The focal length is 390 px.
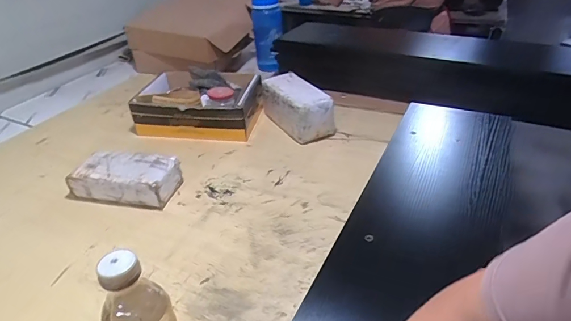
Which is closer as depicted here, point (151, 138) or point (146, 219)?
point (146, 219)

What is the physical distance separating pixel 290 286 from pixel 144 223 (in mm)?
340

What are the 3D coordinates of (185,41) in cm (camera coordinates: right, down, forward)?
(-36.6, -43.4, 141.2)

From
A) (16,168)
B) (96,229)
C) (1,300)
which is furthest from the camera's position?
(16,168)

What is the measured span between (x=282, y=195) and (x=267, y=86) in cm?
40.9

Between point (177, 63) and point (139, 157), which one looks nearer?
point (139, 157)

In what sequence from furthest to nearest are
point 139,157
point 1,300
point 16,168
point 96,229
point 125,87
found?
point 125,87 → point 16,168 → point 139,157 → point 96,229 → point 1,300

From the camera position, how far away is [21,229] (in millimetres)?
768

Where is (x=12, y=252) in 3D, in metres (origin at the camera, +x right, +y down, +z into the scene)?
(-0.510, 0.171, 0.722)

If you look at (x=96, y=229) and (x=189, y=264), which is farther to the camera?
(x=96, y=229)

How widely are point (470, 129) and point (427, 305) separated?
0.576 meters

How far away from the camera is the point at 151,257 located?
685mm

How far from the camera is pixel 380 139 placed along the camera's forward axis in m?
0.979

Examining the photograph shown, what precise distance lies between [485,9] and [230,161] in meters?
1.621

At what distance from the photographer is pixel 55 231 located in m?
0.762

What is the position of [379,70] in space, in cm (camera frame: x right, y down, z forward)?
(26.6, -25.5, 109.7)

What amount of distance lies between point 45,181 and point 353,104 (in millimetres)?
855

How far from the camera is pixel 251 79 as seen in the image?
1178mm

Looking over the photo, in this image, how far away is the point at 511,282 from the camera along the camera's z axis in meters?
0.271

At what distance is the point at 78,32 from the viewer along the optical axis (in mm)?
1841

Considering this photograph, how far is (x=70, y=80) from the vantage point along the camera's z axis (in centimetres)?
155.2

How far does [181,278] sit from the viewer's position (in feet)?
2.089

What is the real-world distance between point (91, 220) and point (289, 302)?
1.505ft
